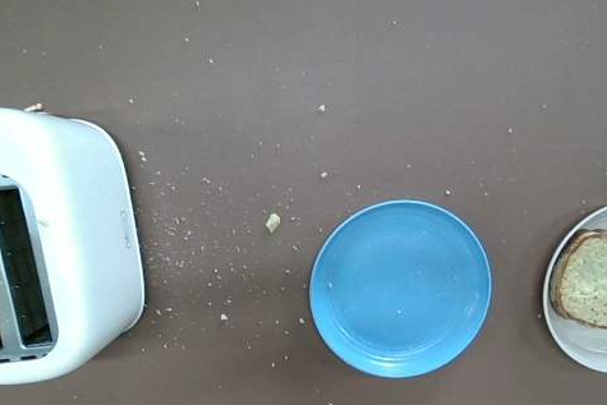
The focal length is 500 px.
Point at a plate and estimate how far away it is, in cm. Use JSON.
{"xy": [400, 276], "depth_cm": 55.0}
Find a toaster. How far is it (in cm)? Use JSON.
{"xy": [40, 178], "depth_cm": 37.3}
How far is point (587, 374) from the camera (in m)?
0.586
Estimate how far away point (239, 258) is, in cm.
55.1
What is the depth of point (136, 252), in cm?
52.1
